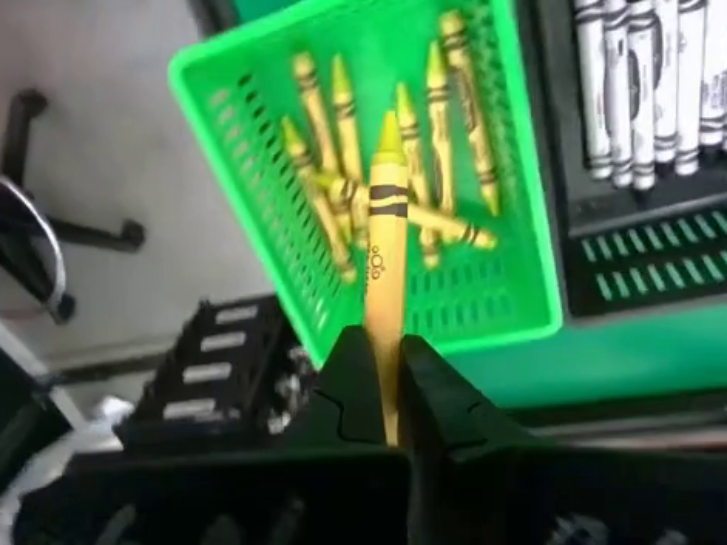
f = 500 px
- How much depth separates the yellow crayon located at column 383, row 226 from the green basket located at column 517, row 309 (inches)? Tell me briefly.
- Looks like 4.5 in.
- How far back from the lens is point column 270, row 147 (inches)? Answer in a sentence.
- That's 8.6 in.
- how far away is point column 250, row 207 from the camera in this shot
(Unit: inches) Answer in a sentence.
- It's about 7.6 in away.
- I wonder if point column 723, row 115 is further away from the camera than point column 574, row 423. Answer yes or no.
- No.
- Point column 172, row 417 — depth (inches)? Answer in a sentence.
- That's 11.5 in.
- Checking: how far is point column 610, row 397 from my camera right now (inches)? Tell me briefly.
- About 11.2 in from the camera.
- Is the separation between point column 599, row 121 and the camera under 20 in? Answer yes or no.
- Yes.
